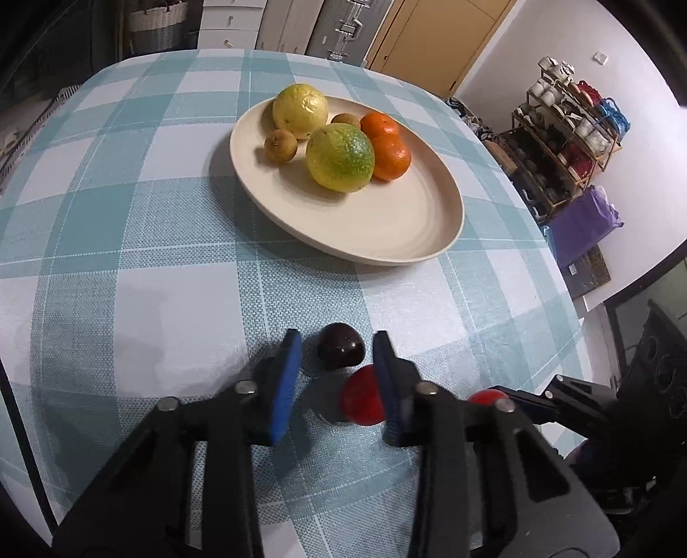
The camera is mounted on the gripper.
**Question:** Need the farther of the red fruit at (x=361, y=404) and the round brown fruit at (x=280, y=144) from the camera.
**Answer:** The round brown fruit lies farther out.

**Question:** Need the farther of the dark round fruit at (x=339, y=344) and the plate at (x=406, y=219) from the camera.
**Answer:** The plate lies farther out.

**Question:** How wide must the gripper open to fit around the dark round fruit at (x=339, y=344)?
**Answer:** I'd put it at 2.6 centimetres.

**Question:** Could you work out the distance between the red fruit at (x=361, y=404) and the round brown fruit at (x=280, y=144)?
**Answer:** It's about 19.3 centimetres.

